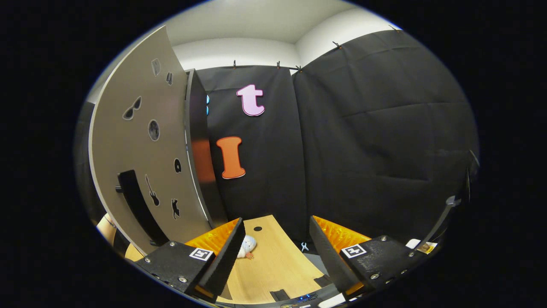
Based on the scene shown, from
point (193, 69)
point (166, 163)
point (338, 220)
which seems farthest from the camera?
point (338, 220)

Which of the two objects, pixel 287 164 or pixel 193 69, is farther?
pixel 287 164

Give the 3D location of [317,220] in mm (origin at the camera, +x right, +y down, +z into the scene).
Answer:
(47, 77, 129)

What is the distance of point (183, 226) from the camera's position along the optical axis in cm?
23.1

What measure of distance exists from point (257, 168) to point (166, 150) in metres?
0.737

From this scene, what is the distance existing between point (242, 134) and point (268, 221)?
71.2cm

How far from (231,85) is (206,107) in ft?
1.140

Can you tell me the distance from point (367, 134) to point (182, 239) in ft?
2.714

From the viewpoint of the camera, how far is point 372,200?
574mm

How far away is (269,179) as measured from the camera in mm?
978

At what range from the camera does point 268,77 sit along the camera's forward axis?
940 mm

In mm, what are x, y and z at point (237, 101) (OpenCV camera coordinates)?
(-258, -444, 857)

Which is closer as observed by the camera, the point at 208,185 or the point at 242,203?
the point at 208,185

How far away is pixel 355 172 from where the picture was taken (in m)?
0.667

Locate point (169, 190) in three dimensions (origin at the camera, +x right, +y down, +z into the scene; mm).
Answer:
(-225, 80, 220)

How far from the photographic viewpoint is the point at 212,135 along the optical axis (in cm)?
81.6

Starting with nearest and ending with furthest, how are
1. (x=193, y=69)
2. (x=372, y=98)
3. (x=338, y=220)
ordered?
1. (x=193, y=69)
2. (x=372, y=98)
3. (x=338, y=220)

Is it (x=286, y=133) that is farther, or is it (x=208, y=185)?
(x=286, y=133)

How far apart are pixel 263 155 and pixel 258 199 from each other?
370mm

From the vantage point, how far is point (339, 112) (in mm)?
684

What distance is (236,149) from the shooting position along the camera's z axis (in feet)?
2.951

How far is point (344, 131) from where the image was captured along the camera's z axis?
0.695 m

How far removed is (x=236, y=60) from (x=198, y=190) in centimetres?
110.1
